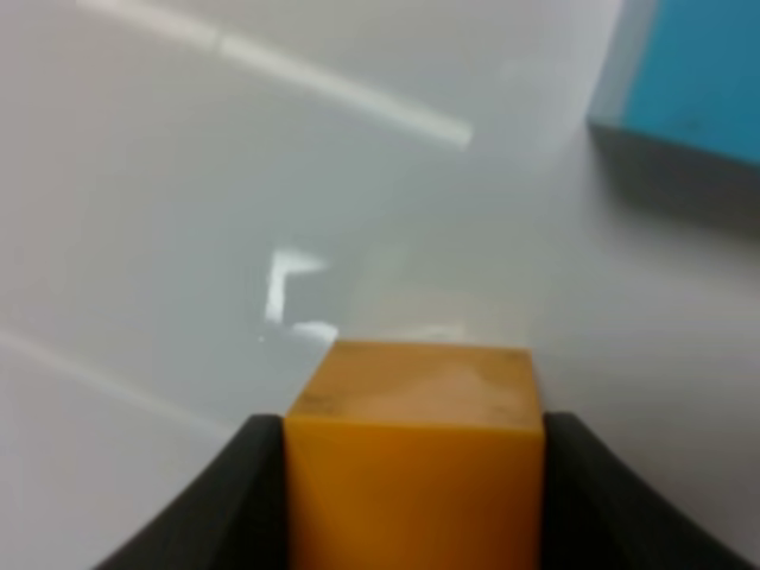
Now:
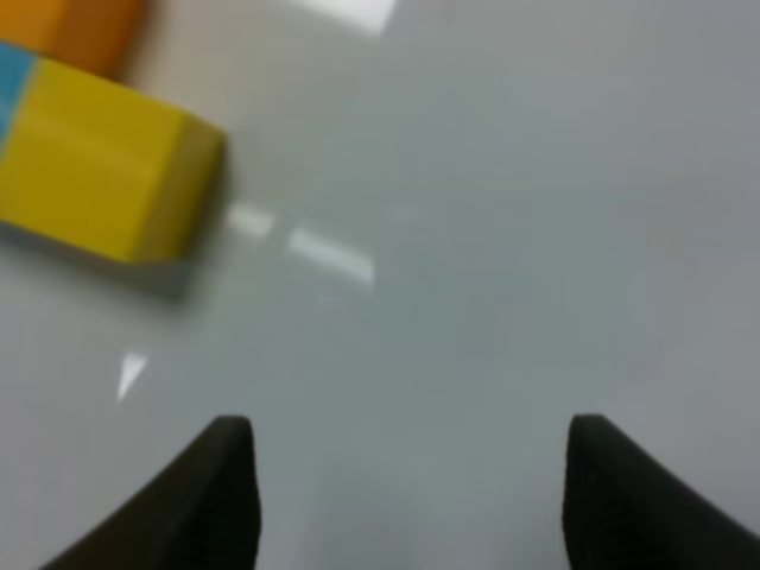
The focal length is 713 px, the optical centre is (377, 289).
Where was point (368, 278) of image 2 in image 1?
out of view
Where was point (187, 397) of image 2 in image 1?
out of view
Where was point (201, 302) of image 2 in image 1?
out of view
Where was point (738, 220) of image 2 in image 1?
out of view
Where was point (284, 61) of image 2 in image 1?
out of view
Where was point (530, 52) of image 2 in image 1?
out of view
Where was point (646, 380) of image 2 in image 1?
out of view
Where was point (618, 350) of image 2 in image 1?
out of view
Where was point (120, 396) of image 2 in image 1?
out of view
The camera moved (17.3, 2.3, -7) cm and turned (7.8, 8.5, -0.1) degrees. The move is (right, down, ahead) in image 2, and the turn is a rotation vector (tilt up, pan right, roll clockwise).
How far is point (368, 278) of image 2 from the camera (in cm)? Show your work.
Same point in image 1: out of view, so can't triangulate
Depth ≈ 24.8 cm
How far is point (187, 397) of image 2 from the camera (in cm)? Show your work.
Same point in image 1: out of view, so can't triangulate
Depth ≈ 24.7 cm
